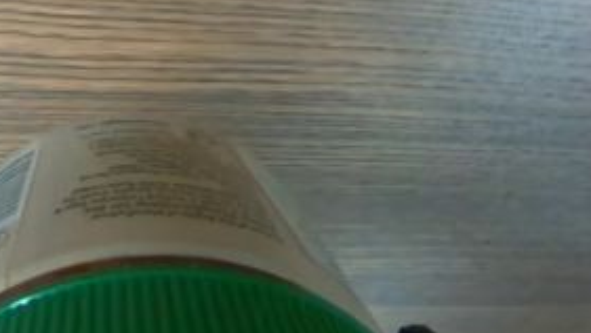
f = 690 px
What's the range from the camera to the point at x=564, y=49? 9.8 inches
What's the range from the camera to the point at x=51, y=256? 2.8 inches
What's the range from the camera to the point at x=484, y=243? 10.7 inches
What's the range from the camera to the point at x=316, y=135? 9.1 inches
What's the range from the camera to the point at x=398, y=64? 9.1 inches
